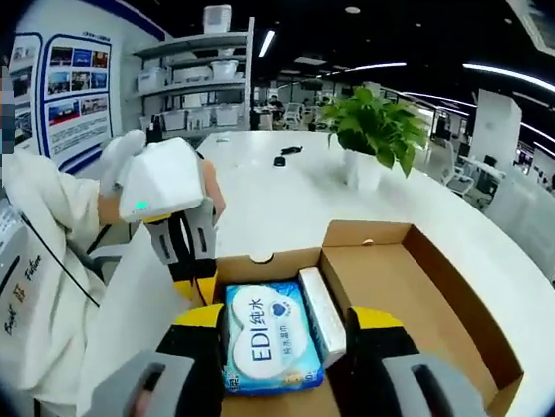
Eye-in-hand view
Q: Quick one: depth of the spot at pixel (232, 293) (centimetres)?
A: 23.1
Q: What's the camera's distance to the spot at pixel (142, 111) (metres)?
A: 2.219
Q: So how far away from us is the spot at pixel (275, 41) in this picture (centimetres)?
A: 341.0
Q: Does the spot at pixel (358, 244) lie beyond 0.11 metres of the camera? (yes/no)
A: Yes
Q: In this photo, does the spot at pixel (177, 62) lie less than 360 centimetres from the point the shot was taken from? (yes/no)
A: Yes
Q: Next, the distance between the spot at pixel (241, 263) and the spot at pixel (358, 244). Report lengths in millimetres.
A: 156
